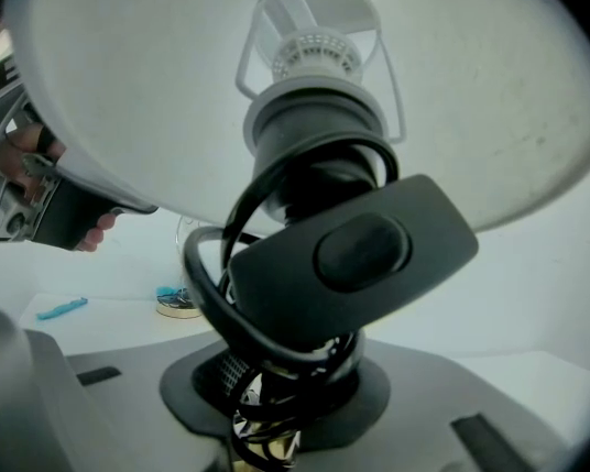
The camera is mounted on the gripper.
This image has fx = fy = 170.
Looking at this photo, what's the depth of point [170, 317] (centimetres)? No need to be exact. 36 centimeters.
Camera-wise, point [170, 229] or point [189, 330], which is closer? Point [189, 330].
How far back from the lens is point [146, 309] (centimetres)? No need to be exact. 35 centimeters.
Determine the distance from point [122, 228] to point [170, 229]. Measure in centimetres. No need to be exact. 17 centimeters.
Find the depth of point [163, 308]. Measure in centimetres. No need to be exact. 37 centimeters.
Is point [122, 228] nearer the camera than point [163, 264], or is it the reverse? Point [122, 228].
